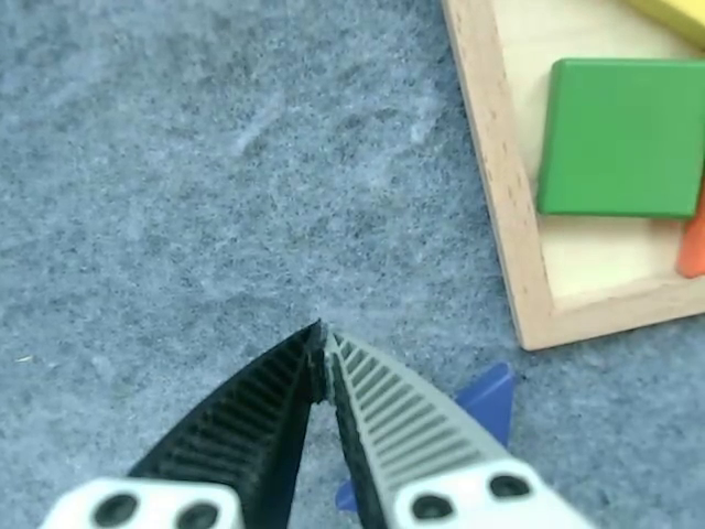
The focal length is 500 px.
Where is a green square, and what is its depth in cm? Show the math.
Location: (621, 139)
Edges: (619, 215), (624, 60)
Size in pixels = sqrt((624 - 619)**2 + (215 - 60)**2) = 155 px
True size ~ 3.5 cm
Depth = focal length * true size / size in pixels = 500 * 3.5 / 155 = 11.3 cm
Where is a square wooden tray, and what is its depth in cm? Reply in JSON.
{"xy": [491, 187], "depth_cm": 12.1}
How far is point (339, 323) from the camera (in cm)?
14.0
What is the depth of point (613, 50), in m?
0.12
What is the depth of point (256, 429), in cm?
8.9
